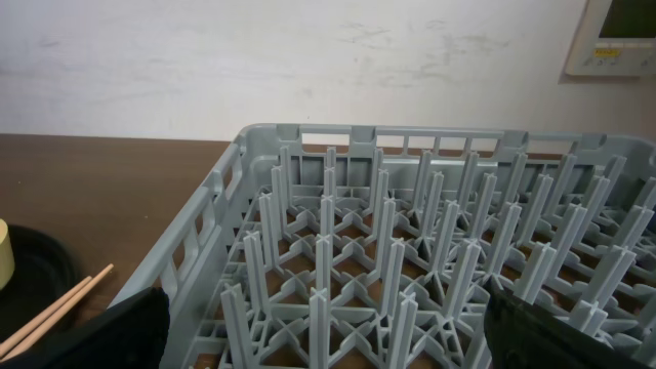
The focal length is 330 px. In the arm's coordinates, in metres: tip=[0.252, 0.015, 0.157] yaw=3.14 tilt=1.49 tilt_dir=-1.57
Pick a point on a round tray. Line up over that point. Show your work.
Round tray: pixel (46, 273)
Where the gripper would land: below the picture
Offset right in the picture ≈ -0.274 m
Offset up in the picture ≈ 0.172 m
Picture right, in the arm's axes = (cos(yaw), sin(yaw)) = (cos(3.14), sin(3.14)) = (-1.000, 0.002)
Picture up, in the arm's axes = (-sin(yaw), cos(yaw)) = (-0.002, -1.000)
Move = offset right × picture right + offset up × picture up = -0.274 × (-1.000, 0.002) + 0.172 × (-0.002, -1.000) = (0.274, -0.173) m
Goal = tip + move = (0.252, 0.015) + (0.274, -0.173) = (0.526, -0.158) m
Length of the move = √(0.274² + (-0.173)²) = 0.324 m
Lined up before moving (within 0.02 m)? 0.324 ≥ 0.02, so no
